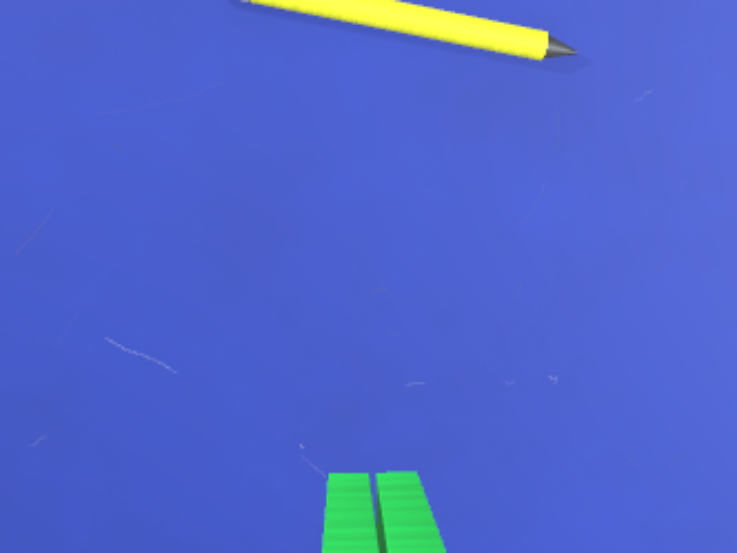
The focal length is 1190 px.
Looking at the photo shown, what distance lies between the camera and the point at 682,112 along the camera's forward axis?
415 mm

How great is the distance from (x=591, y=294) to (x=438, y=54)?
0.340ft

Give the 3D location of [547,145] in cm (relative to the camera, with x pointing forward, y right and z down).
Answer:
(41.3, 6.2, -4.5)

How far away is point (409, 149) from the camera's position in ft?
1.340

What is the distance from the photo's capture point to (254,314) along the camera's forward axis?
1.377 ft

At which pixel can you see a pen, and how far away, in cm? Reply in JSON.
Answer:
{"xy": [387, 14], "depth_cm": 38.5}

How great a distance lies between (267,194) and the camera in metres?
0.408

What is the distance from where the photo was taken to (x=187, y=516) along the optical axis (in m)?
0.440

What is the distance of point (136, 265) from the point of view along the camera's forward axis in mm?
410

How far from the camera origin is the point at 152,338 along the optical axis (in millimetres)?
418

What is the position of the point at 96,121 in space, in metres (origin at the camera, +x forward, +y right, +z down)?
(0.394, -0.091, -0.052)

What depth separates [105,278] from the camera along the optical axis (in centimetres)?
41.0
